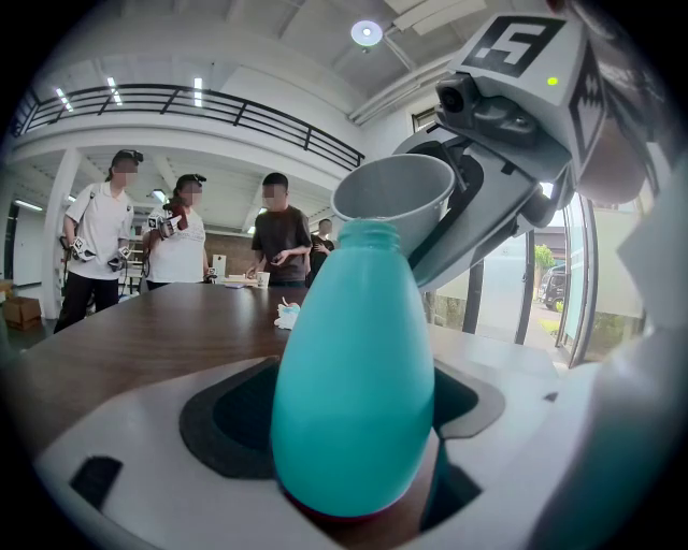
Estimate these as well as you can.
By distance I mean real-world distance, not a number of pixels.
Going straight from point x=403, y=165 to point x=215, y=193 covers 181.2 inches.
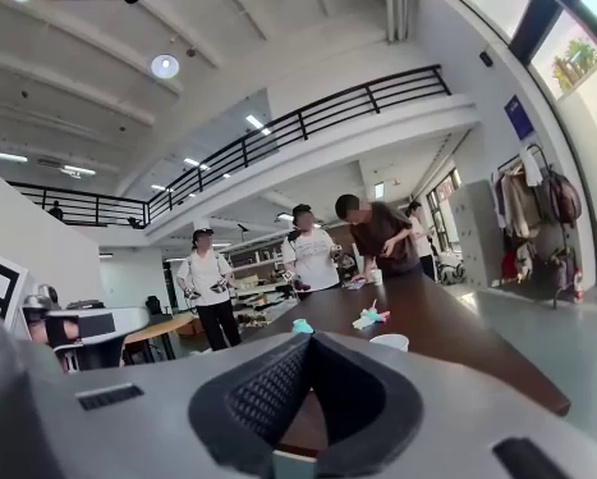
Going straight from point x=352, y=128 to point x=427, y=167 covers 108.1 inches.
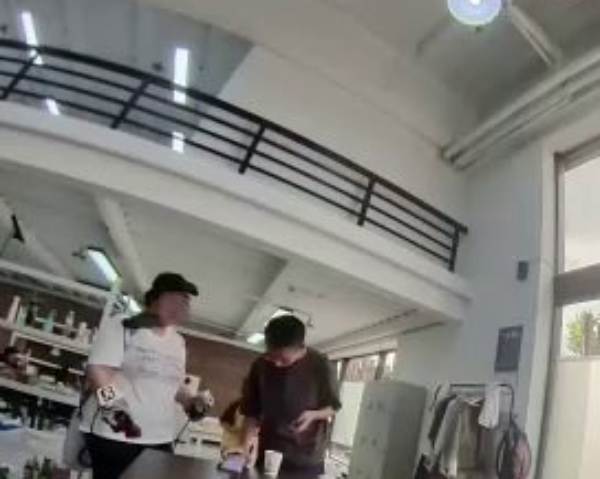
Going straight from point x=212, y=113 to point x=133, y=235 covers 66.7 inches.
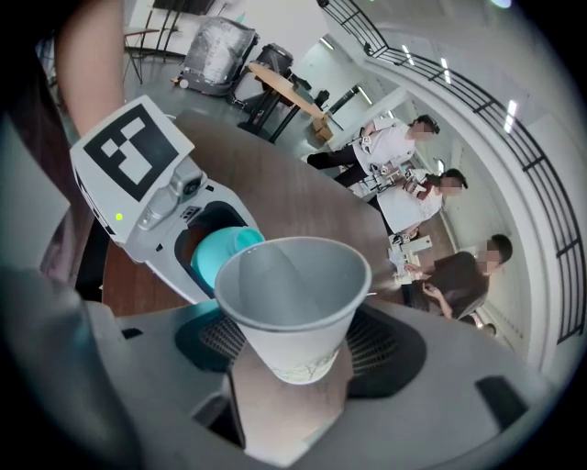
Going straight from point x=266, y=111 to point x=372, y=307 covers 72.4 inches.
